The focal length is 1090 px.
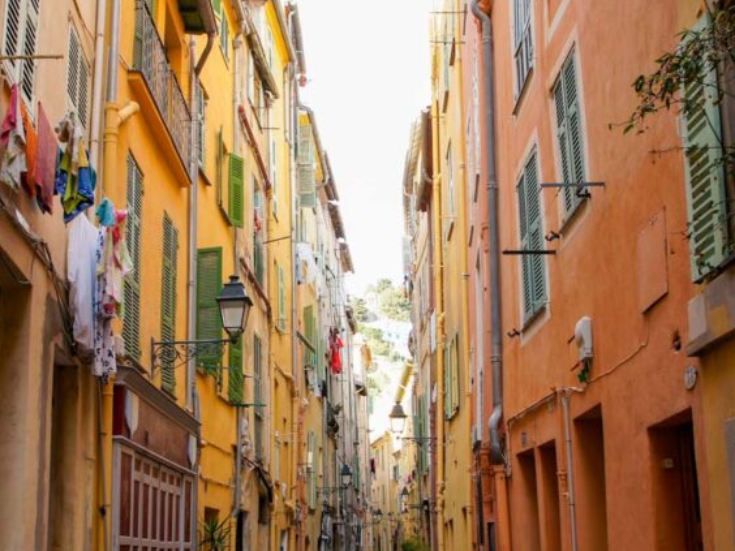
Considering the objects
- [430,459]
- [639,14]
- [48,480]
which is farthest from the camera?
[430,459]

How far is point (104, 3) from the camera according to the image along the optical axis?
37.5 ft

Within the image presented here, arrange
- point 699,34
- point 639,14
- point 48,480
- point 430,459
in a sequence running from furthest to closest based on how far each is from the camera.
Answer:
point 430,459 → point 48,480 → point 639,14 → point 699,34

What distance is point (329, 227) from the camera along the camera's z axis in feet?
143

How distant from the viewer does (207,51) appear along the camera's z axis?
16.7 meters

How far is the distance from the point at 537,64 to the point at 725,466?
608cm

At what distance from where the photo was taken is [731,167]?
5999mm

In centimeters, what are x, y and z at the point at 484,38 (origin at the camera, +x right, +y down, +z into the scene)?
(152, -310, 1461)

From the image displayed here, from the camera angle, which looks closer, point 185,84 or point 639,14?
point 639,14

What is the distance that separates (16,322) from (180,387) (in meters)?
6.70

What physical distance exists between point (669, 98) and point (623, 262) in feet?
7.37

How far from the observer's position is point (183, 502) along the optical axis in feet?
48.5

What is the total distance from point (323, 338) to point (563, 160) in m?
29.8

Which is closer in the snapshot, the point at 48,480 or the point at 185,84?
the point at 48,480

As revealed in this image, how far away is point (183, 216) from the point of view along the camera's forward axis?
1554cm

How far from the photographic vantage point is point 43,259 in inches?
344

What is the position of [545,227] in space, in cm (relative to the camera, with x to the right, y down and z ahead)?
(176, -47, 1100)

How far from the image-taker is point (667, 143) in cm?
710

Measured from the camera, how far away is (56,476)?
9.87 m

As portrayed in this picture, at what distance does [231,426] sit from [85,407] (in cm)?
952

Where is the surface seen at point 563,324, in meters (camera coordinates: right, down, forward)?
(1.83, 0.47, 10.30)

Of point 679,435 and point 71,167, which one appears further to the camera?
point 71,167

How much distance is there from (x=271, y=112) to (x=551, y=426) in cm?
1847
